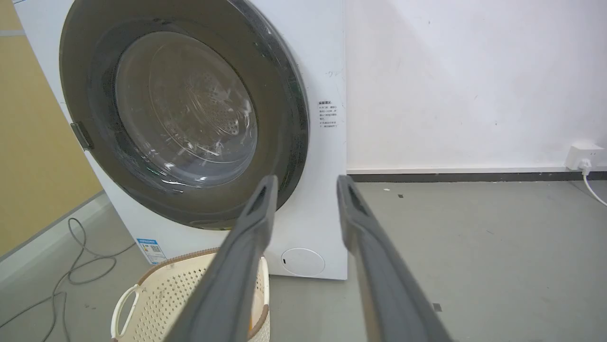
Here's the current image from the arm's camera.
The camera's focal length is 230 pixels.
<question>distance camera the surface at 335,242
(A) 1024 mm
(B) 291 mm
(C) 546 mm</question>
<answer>C</answer>
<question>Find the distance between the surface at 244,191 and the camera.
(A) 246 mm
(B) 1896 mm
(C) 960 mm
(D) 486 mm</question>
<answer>D</answer>
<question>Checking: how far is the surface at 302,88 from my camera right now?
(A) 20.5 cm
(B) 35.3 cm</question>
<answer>B</answer>
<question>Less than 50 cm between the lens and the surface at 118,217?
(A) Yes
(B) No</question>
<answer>B</answer>
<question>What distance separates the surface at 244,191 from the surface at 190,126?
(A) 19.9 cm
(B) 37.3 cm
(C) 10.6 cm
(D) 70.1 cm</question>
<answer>A</answer>
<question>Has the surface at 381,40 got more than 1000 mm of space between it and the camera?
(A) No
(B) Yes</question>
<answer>A</answer>
